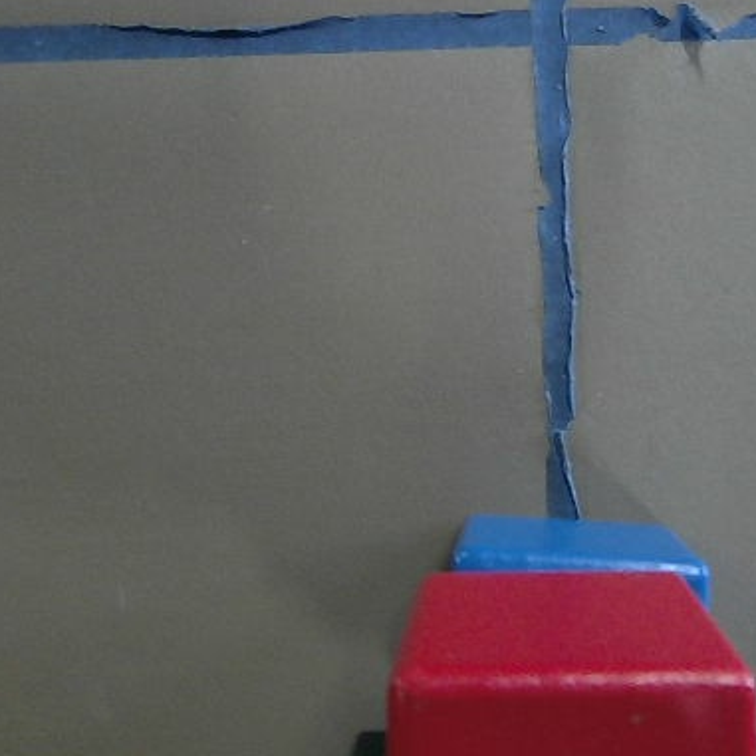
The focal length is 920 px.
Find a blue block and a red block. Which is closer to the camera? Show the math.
Blue block: at (499, 542), depth ≈ 19.5 cm
Red block: at (520, 665), depth ≈ 13.4 cm
Depths: 13.4 < 19.5
Closer: red block
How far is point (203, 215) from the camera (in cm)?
24.0
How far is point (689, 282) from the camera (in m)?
0.237
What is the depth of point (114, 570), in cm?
23.1
